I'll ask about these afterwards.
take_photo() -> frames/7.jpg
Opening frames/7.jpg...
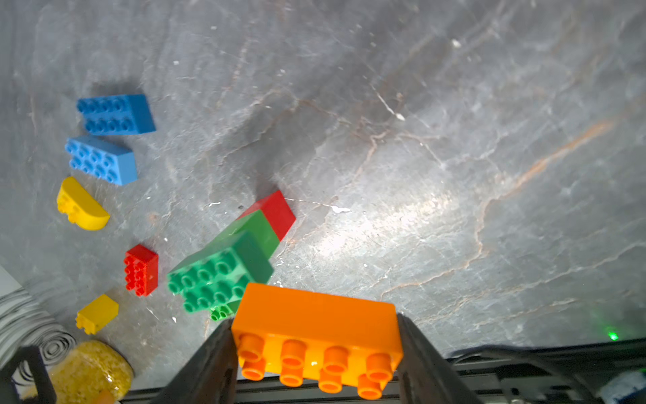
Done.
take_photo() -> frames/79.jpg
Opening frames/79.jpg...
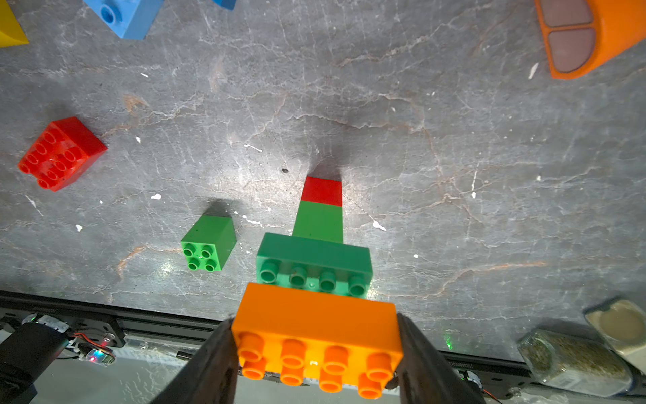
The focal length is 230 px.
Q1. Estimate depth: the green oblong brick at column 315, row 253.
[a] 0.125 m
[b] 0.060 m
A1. [a] 0.125 m

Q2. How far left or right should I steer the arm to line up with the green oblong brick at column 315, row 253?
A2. 0.002 m to the left

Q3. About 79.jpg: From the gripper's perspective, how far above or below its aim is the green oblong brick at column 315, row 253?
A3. 0.008 m up

